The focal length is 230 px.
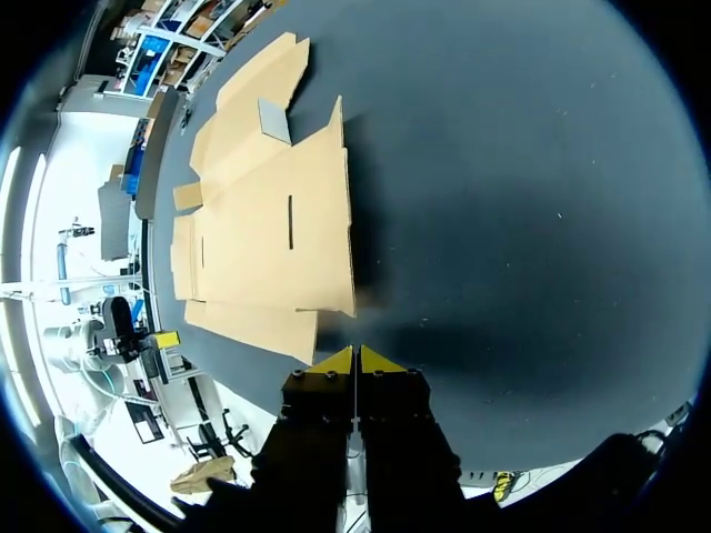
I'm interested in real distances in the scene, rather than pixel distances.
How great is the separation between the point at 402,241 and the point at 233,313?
197 millimetres

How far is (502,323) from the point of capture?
0.10m

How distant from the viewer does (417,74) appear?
0.12 meters

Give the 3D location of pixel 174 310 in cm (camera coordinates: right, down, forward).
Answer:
(-40.0, 9.5, 39.0)

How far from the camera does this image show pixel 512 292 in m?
0.10

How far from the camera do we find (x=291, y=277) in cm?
18.0

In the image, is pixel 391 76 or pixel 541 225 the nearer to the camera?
pixel 541 225

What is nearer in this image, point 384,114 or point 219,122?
point 384,114

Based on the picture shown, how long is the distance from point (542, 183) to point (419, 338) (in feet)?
0.37

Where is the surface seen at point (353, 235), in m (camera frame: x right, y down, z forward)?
(-0.003, -0.020, 0.149)

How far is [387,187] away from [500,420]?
162mm

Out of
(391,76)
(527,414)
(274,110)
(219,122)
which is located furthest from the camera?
(219,122)

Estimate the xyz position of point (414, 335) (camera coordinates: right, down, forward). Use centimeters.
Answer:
(3.3, 4.0, 13.0)

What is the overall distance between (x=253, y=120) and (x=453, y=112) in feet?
0.71

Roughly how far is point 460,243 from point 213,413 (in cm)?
371.6

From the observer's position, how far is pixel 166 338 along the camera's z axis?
26.8 cm

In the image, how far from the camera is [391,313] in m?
0.14

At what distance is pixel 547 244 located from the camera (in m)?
0.09

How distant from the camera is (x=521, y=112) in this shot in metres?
0.09

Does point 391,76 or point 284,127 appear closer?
point 391,76

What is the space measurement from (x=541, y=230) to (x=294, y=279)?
169mm

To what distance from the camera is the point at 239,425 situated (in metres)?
1.93

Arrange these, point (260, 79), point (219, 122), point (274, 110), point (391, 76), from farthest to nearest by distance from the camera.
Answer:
point (219, 122) → point (260, 79) → point (274, 110) → point (391, 76)
